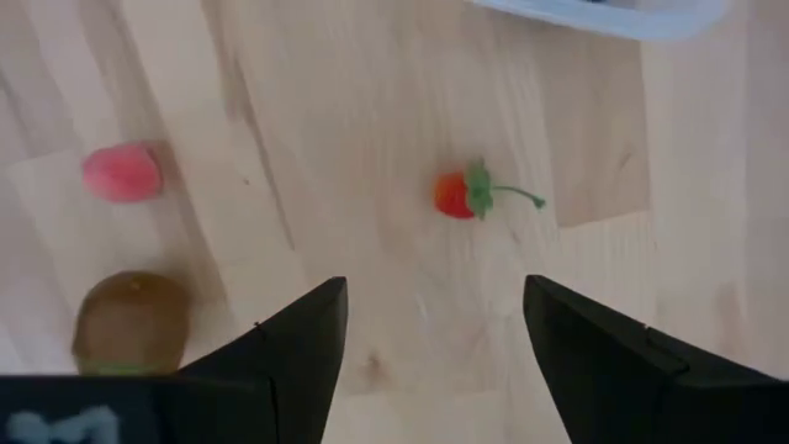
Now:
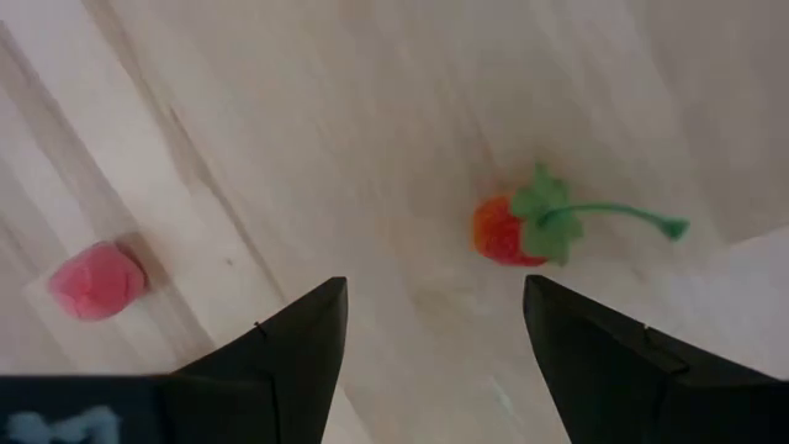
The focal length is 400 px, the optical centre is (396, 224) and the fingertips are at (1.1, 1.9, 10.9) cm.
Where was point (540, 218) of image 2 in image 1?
[475, 190]
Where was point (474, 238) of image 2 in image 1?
[434, 193]
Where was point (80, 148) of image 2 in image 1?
[136, 62]
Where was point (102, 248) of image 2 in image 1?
[135, 148]
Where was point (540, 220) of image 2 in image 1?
[475, 191]
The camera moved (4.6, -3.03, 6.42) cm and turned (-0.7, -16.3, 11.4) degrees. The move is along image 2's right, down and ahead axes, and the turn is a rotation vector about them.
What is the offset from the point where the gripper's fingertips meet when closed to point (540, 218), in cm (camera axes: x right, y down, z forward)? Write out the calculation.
In image 1: (475, 190)
Lens distortion: small
Corrected for the turn = (475, 190) rotated by (0.7, 16.3, -11.4) degrees = (593, 153)
Disparity in y = 153 − 218 = -65 px
Pixels from centre = 153 − 224 = -71 px
Depth = (focal length × move down − pixels from centre × move ahead) ÷ disparity = (400 × (-3.03) − (-71) × 6.42) ÷ (-65) = (-1212 − (-455.82)) ÷ (-65) = -756.18 ÷ (-65) = 11.6 cm
Right of the camera = (x − centre x) × depth ÷ focal length = (540 − 396) × 11.6 ÷ 400 = 4.2 cm
Down from the camera = (y − centre y) × depth ÷ focal length = (218 − 224) × 11.6 ÷ 400 = -0.2 cm
Offset = (right, down, depth) − fingertips = (4.2, -0.2, 11.6) − (1.1, 1.9, 10.9) = (3.1, -2.1, 0.7) cm
Would the fingertips close on that exact spot? maybe
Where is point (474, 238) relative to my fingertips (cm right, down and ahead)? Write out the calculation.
In image 1: (434, 193)
Lens distortion: small
Corrected for the turn = (434, 193) rotated by (0.7, 16.3, -11.4) degrees = (547, 167)
Disparity in x = 547 − 474 = 73 px
Pixels from centre = 547 − 396 = 151 px
Depth = (focal length × move right − pixels from centre × move ahead) ÷ disparity = (400 × 4.6 − 151 × 6.42) ÷ 73 = (1840 − 969.42) ÷ 73 = 870.58 ÷ 73 = 11.9 cm
Right of the camera = (x − centre x) × depth ÷ focal length = (474 − 396) × 11.9 ÷ 400 = 2.3 cm
Down from the camera = (y − centre y) × depth ÷ focal length = (238 − 224) × 11.9 ÷ 400 = 0.4 cm
Offset = (right, down, depth) − fingertips = (2.3, 0.4, 11.9) − (1.1, 1.9, 10.9) = (1.2, -1.5, 1.0) cm
Would the fingertips close on that exact spot? maybe
